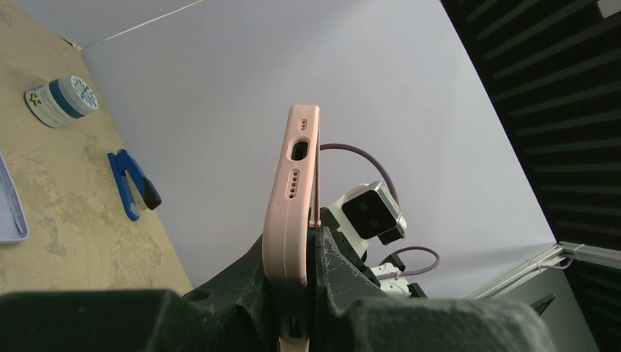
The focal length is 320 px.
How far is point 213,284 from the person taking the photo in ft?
0.26

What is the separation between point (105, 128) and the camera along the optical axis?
2.240ft

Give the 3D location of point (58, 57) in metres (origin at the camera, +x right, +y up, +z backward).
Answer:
(-0.517, 0.244, -0.626)

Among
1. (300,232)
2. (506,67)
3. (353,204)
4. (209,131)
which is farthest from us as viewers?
(506,67)

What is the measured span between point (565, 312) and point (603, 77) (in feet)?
7.33

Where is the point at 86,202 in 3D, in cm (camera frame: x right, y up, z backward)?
(-36.4, -3.8, -49.5)

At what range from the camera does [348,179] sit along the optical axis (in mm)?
815

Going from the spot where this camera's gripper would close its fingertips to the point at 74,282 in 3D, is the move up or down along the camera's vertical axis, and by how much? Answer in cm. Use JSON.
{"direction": "down", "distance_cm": 10.7}

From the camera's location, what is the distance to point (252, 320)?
0.07 m

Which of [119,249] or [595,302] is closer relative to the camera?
[119,249]

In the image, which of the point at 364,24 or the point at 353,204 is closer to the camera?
the point at 353,204

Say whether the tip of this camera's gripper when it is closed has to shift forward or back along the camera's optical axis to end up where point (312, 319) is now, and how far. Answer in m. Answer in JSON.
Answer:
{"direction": "back", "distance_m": 0.051}

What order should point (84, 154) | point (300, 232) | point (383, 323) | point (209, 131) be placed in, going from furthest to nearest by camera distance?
point (209, 131), point (84, 154), point (300, 232), point (383, 323)

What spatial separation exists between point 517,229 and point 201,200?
0.84 meters

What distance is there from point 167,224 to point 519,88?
9.810 feet

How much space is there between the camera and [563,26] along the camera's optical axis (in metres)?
2.18

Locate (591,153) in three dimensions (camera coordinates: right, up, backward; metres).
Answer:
(2.153, 0.197, -2.426)

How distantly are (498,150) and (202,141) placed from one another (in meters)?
0.79

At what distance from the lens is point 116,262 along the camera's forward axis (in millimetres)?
497

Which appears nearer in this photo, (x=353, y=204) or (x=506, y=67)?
(x=353, y=204)

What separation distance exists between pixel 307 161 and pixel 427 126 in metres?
0.81

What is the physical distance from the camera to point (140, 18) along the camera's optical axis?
0.77 meters

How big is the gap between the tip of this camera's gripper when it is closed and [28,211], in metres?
0.41

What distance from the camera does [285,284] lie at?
0.09 metres

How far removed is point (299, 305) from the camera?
9.3cm

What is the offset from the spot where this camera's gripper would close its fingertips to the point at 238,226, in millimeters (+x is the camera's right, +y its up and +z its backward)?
(-184, -93, -640)

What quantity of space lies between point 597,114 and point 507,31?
3.028 ft
